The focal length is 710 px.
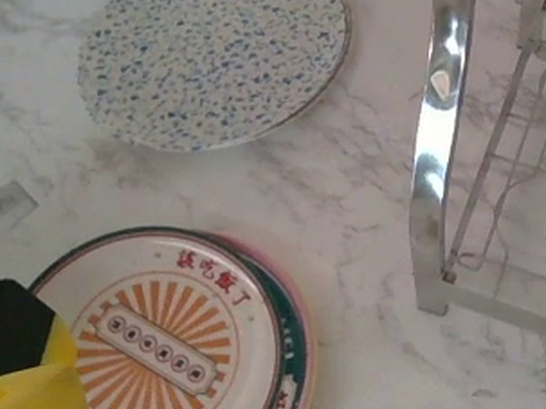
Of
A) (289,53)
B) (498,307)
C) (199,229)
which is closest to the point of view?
(498,307)

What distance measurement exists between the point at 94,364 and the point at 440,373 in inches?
9.34

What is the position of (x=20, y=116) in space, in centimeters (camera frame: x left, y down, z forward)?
(23.2, -8.4, 69.5)

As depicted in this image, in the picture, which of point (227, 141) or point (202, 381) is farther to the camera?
point (227, 141)

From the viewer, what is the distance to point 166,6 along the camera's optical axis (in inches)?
27.85

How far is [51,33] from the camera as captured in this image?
2.451ft

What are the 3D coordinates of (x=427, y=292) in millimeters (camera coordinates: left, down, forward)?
(-106, 60, 484)

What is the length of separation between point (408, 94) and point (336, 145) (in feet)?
0.26

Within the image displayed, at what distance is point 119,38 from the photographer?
2.281 feet

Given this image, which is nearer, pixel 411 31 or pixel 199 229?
pixel 199 229

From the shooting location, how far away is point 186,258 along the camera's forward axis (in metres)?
0.54

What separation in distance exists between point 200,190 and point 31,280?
147 mm

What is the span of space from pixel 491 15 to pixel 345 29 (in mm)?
139

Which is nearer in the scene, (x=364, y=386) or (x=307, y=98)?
(x=364, y=386)

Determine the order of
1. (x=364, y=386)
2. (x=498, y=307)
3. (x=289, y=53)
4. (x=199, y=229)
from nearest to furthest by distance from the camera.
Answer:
(x=498, y=307) → (x=364, y=386) → (x=199, y=229) → (x=289, y=53)

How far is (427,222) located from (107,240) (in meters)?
0.25

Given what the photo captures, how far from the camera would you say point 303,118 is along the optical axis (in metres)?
0.62

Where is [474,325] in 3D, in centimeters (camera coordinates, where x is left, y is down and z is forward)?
(-14.2, 8.5, 49.4)

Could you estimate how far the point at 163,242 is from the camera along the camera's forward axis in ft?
1.78

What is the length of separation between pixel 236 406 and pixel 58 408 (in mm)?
412

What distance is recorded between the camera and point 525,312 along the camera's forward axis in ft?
1.47

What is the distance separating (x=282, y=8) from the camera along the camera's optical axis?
2.207 ft

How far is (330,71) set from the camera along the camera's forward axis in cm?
61.5
